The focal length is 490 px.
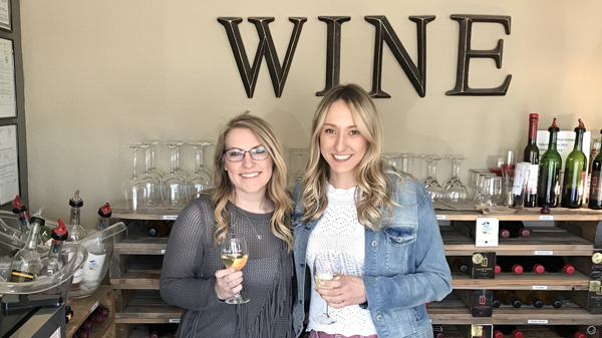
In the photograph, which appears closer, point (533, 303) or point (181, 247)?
point (181, 247)

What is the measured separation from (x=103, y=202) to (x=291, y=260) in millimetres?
1329

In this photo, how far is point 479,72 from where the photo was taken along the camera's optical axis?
2.58 metres

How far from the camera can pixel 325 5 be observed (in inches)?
99.5

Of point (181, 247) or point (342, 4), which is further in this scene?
point (342, 4)

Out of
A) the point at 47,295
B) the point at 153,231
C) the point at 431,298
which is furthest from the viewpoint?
the point at 153,231

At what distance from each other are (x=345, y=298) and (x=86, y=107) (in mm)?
1812

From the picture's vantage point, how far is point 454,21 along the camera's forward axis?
2.54 metres

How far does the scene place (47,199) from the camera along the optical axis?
261 cm

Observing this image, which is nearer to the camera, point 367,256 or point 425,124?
point 367,256

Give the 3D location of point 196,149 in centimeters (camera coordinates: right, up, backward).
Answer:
(-52, 9, -243)

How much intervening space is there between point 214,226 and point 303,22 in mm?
1302

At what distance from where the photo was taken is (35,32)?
2.53m

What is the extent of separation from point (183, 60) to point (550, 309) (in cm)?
219

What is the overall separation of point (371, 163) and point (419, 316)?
1.82 ft

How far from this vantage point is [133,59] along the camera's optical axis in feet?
8.36

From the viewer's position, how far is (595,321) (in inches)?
90.0

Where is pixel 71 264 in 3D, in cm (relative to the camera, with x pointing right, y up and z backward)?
(-71, -29, -152)

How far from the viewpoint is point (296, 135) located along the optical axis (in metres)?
2.60

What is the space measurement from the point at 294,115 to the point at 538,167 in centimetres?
122

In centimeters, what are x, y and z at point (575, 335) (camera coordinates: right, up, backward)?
(132, -80, -237)

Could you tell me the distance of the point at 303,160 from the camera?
2.46 meters

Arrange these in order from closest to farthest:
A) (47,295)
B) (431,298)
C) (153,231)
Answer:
1. (47,295)
2. (431,298)
3. (153,231)
